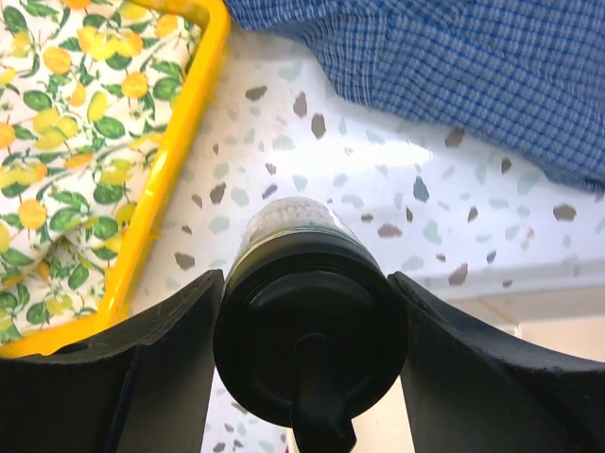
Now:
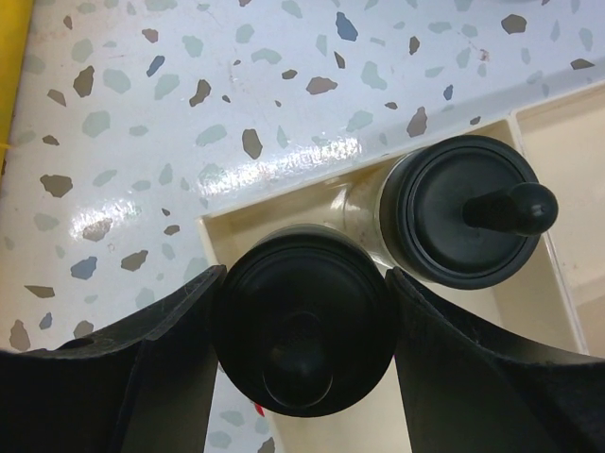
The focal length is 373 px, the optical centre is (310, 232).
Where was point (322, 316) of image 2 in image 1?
moved
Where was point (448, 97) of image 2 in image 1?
[490, 261]
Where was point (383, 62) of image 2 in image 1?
[443, 223]
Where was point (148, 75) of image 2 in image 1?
[263, 197]
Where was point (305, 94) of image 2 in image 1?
[375, 235]
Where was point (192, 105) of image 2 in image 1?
hidden
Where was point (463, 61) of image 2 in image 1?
[510, 235]
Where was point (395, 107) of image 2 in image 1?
[444, 259]
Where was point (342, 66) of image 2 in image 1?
[410, 220]
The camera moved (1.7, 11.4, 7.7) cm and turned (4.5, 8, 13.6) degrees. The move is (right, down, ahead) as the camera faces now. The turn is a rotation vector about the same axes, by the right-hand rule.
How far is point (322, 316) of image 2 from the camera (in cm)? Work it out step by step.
Match in image 1: it moved, so can't triangulate
Depth by eye ≈ 11.3 cm
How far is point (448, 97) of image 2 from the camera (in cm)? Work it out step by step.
Match in image 1: (490, 261)
Lens distortion: small
Without the rotation = (490, 261) rotated by (-4.5, -8, -13.6) degrees = (436, 253)
Disparity in y = 253 − 97 = 156 px
Pixels from centre = 253 − 232 = 21 px
Depth = (focal length × move down − pixels from centre × move ahead) / disparity = (373 × 11.4 − 21 × 7.7) / 156 = (4252.2 − 161.7) / 156 = 4090.5 / 156 = 26.2 cm
